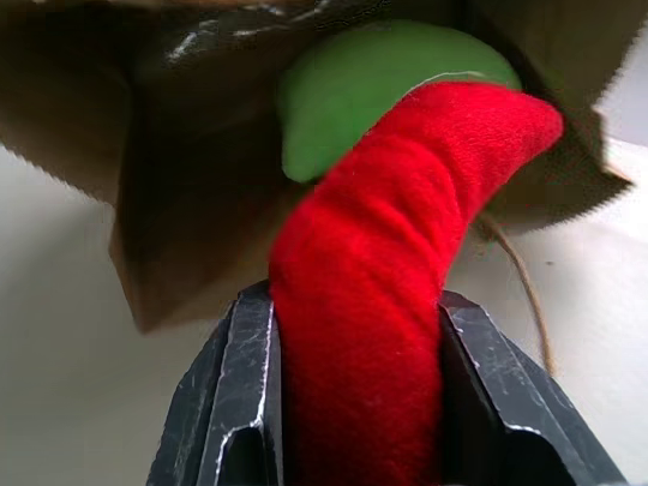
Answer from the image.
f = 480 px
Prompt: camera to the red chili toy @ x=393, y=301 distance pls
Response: 7.0cm

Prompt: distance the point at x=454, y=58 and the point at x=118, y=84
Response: 12.1cm

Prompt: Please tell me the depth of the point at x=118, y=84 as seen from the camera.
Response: 17.3cm

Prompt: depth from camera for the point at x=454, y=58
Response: 12.8cm

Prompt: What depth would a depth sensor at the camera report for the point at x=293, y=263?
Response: 7.7cm

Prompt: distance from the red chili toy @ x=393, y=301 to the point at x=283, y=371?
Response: 1.9cm

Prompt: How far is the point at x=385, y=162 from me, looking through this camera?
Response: 8.1cm

